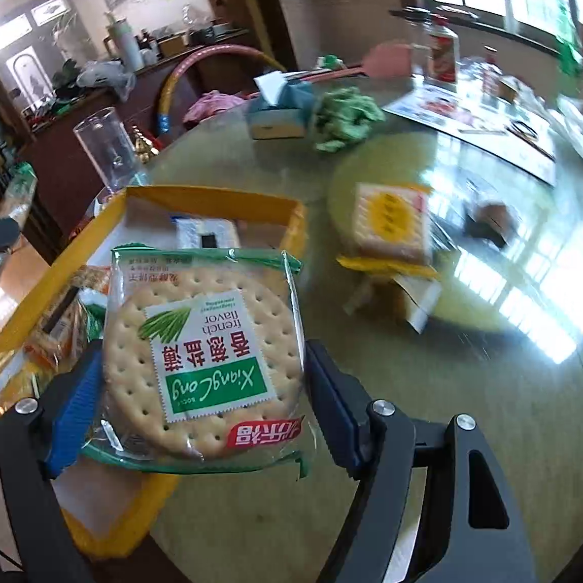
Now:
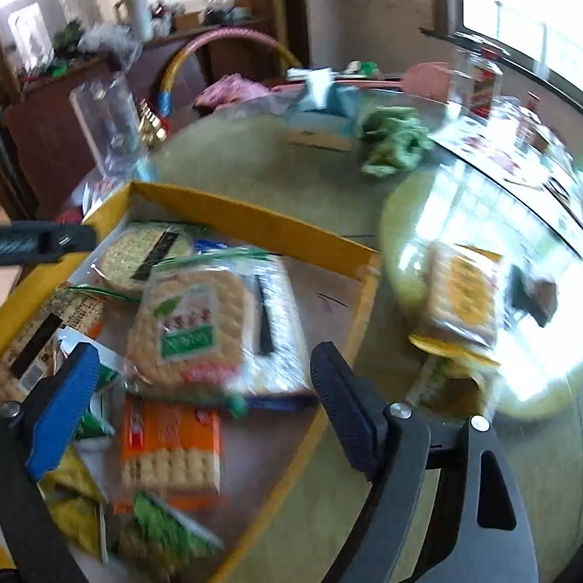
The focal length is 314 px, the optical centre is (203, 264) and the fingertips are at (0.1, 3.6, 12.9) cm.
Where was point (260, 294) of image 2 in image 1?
[214, 247]
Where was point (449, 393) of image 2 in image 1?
[381, 301]
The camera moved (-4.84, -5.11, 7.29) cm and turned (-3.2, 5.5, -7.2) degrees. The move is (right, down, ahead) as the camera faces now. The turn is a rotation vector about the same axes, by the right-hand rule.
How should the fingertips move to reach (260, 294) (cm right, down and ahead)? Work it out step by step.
Same point in image 1: (214, 247)
Lens distortion: small
With the camera's turn undone = (214, 247) rotated by (3.2, -5.5, 7.2) degrees = (187, 229)
Parallax in x = 187 - 260 = -73 px
Pixels from centre = 187 - 203 = -16 px
Depth = (focal length * move right - pixels from centre * move ahead) / parallax = (314 * (-4.84) - (-16) * 7.29) / (-73) = (-1519.76 - (-116.64)) / (-73) = -1403.12 / (-73) = 19.2 cm
Right of the camera = (x - centre x) * depth / focal length = (260 - 203) * 19.2 / 314 = 3.5 cm
Down from the camera = (y - centre y) * depth / focal length = (294 - 264) * 19.2 / 314 = 1.8 cm
From the fingertips = (right, down, depth) - fingertips = (3.5, 1.8, 19.2) - (0.1, 3.6, 12.9) = (3.4, -1.8, 6.3) cm
Between the fingers? no
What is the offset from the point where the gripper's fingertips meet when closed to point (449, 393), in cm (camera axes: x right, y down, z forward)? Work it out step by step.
Same point in image 1: (381, 301)
Lens distortion: too large to triangulate
Depth: about 13.5 cm
Right of the camera: about 15.0 cm
Down from the camera: about 7.9 cm
From the fingertips = (right, down, depth) - fingertips = (15.0, 7.9, 13.5) - (0.1, 3.6, 12.9) = (14.9, 4.3, 0.6) cm
Between the fingers? no
